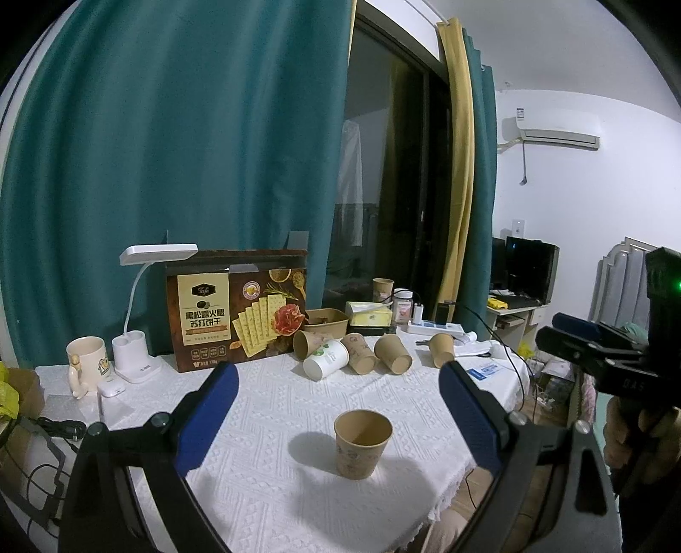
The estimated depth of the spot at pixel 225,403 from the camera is 98 mm.
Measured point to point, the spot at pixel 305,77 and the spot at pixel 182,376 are 817 mm apart.
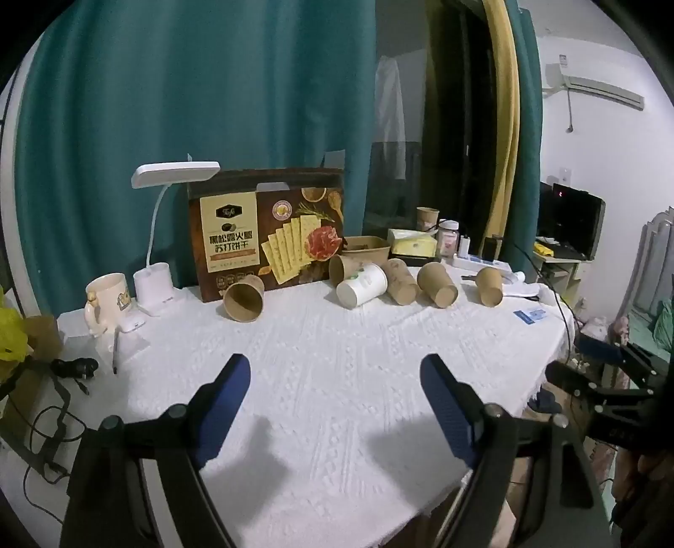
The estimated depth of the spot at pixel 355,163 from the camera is 616 mm.
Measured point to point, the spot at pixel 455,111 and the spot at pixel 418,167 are 412 mm apart.
